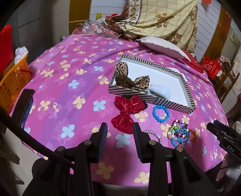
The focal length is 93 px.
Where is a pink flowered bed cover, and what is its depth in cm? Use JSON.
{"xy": [68, 84], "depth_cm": 27.8}
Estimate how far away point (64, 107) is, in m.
0.23
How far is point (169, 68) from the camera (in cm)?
49.3
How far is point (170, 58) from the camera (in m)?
0.54
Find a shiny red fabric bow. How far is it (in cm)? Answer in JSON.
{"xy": [127, 111], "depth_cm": 23.5}
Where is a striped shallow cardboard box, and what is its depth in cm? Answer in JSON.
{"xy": [152, 99], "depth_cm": 27.1}
